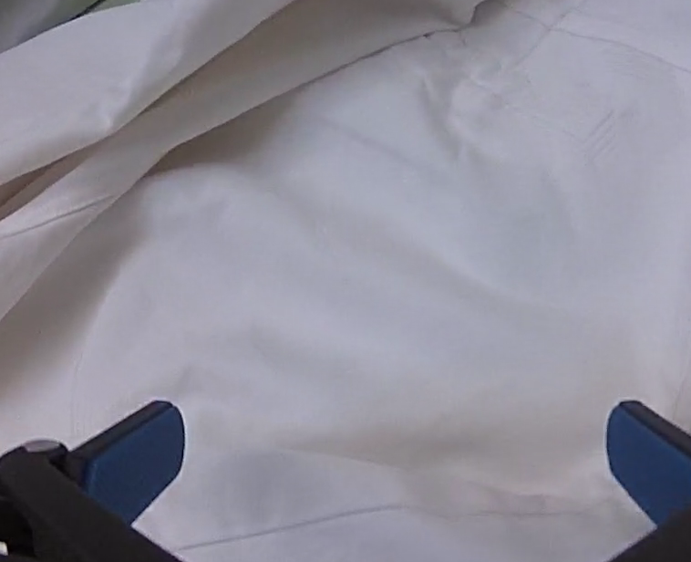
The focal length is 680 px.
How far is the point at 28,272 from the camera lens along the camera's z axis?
23.8 cm

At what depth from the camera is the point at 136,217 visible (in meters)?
0.243

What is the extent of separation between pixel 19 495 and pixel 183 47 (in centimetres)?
16.9

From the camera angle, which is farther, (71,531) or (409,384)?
(409,384)

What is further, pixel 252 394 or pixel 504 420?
pixel 252 394

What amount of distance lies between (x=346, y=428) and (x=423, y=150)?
92 millimetres

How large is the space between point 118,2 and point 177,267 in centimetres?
22.2

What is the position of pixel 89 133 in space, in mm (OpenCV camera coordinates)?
(-90, -50, 221)

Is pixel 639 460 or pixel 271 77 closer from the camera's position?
pixel 639 460

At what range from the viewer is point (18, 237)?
0.760 ft

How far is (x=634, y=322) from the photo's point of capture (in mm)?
175

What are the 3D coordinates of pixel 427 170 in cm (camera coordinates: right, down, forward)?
(2.6, -3.5, 21.3)

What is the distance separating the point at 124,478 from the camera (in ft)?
0.350

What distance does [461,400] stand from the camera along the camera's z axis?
7.06 inches

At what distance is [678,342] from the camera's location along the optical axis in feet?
0.545

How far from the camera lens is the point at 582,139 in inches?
8.04

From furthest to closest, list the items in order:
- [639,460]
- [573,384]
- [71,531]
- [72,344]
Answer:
1. [72,344]
2. [573,384]
3. [639,460]
4. [71,531]

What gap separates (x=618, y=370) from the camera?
0.173 metres

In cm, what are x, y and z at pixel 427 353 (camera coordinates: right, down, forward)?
(2.3, 2.0, 18.8)

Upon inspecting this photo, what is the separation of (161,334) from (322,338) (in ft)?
0.182

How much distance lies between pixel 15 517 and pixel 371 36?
0.216 meters

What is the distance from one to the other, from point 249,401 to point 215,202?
7.4 centimetres

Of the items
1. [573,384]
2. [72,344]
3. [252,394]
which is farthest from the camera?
[72,344]
